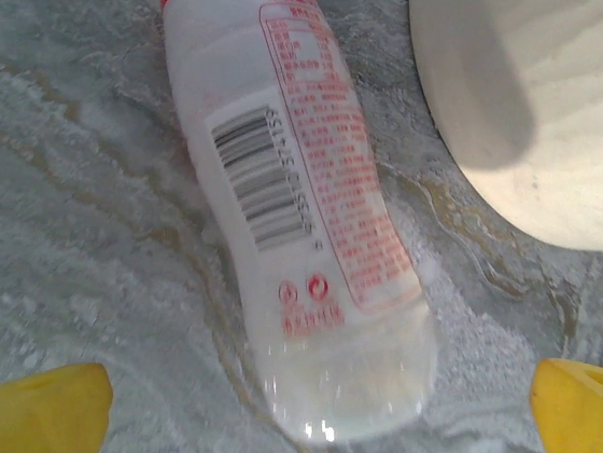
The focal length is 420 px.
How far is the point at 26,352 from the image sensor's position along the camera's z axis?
132mm

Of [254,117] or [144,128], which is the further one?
[144,128]

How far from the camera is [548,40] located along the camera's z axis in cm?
12.9

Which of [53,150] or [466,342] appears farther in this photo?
[466,342]

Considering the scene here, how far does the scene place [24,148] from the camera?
0.440 feet

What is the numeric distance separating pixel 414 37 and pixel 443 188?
6.9 cm

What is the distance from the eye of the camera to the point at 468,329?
0.641 feet

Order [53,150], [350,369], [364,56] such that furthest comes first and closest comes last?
[364,56] → [53,150] → [350,369]

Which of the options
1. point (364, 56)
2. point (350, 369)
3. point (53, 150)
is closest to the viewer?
point (350, 369)

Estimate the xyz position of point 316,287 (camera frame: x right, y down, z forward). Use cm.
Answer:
(0.4, 1.5, 10.5)

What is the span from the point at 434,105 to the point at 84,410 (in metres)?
0.171

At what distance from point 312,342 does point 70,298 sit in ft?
0.274

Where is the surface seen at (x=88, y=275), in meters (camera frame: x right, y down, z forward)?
(-0.069, 0.016, 0.139)

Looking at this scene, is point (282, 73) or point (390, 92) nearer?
point (282, 73)

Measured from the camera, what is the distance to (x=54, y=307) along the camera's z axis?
135mm

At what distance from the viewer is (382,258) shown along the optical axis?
0.110 m

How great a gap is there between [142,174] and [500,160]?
139mm

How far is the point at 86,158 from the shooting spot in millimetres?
141

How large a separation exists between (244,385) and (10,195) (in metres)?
0.100

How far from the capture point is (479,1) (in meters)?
0.149

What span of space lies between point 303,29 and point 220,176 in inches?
1.79

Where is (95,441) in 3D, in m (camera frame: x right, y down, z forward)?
(-0.044, 0.046, 0.090)

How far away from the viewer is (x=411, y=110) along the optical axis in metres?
0.190
